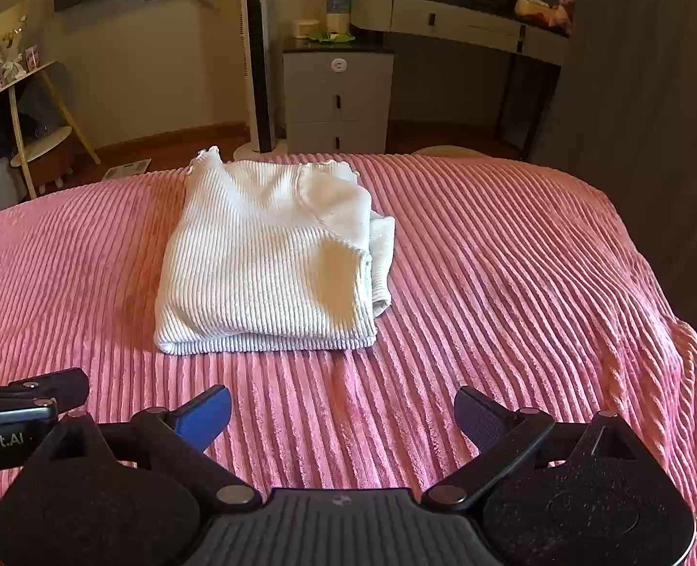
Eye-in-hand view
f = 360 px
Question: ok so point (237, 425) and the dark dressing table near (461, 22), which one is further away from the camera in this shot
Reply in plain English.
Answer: As for point (237, 425) and the dark dressing table near (461, 22), the farther away is the dark dressing table near (461, 22).

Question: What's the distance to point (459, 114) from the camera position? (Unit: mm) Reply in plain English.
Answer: The distance between the lens and point (459, 114) is 1678mm.

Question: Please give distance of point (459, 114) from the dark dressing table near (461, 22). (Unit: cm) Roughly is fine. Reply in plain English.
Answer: The straight-line distance between point (459, 114) and the dark dressing table near (461, 22) is 69cm.

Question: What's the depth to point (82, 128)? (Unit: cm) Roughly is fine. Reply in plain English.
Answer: Point (82, 128) appears at a camera distance of 145cm.

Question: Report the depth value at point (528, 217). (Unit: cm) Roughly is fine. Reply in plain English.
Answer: In camera coordinates, point (528, 217) has a depth of 40cm.

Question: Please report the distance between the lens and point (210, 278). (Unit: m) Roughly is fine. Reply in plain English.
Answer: Seen from the camera, point (210, 278) lies at a depth of 0.28m.

